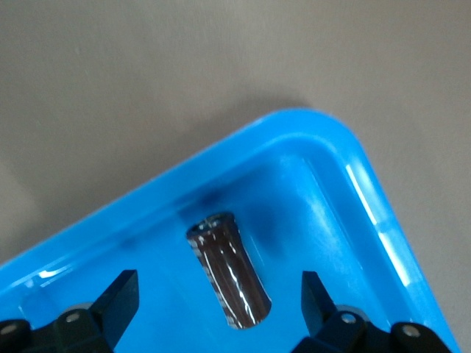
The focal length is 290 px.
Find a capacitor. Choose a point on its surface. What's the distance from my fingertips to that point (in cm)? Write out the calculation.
Where the fingertips would meet: at (219, 287), depth ≈ 16.4 cm
Capacitor: at (229, 268), depth ≈ 15.3 cm
Forward = object depth − fingertip depth = 15.3 − 16.4 = -1.1 cm
Right of the fingertips ≈ 0.6 cm
Down from the fingertips ≈ -1.4 cm
Distance = √(forward² + right² + down²) = √((-1.1)² + 0.6² + (-1.4)²) = 1.9 cm
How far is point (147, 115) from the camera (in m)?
0.167
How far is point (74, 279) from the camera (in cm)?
18.4
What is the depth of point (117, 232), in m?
0.144
